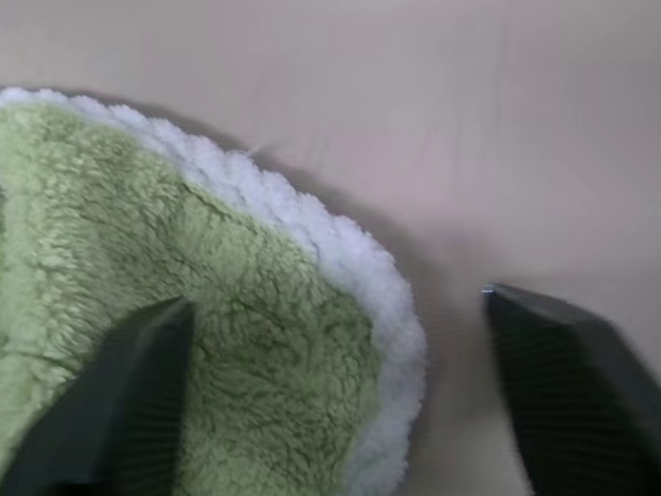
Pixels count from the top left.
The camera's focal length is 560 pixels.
From the viewpoint of this photo, the surface at (503,201) is 0.112 metres away.
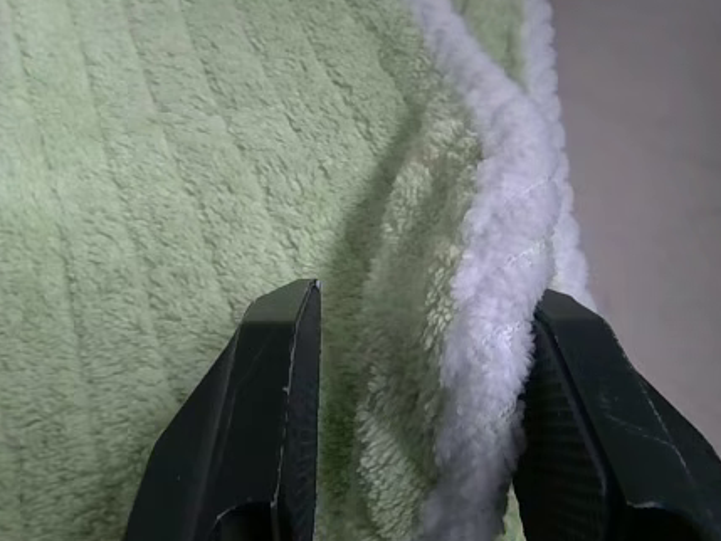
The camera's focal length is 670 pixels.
From the viewpoint of this photo, the surface at (268,456) is 0.065 metres away.
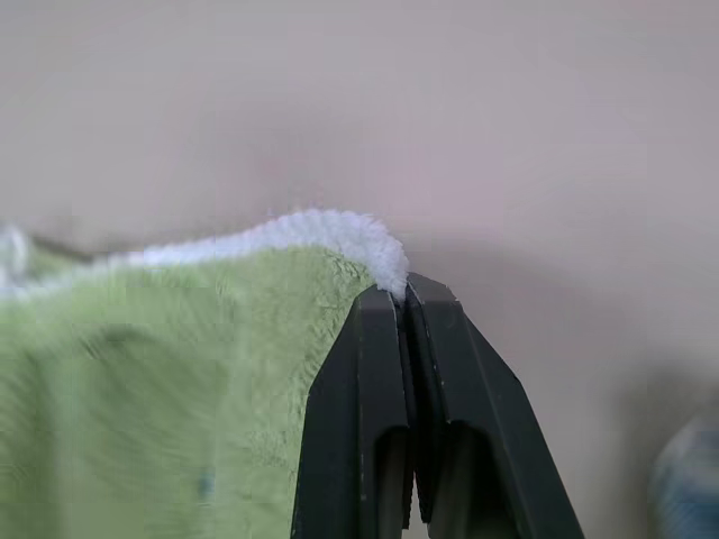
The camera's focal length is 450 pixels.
From the viewpoint of this photo, the surface at (347,368) is 0.068 metres away.
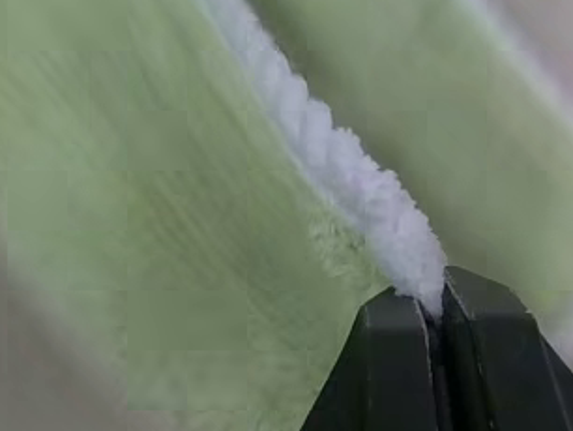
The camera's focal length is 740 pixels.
From the viewpoint of this photo, the surface at (484,416) is 0.064 metres away.
